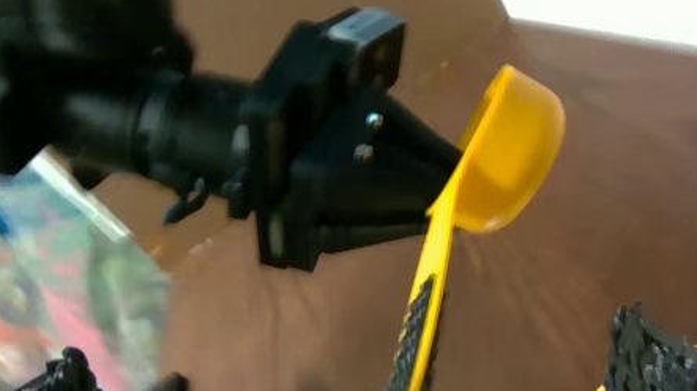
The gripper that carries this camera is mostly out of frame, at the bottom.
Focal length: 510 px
After going 200 millimetres forward, am I still short of the yellow scoop at (513, 139)? (yes/no)
Answer:
No
In the photo, does the yellow scoop at (513, 139) appear to the left of the hand? (yes/no)
Answer:
No
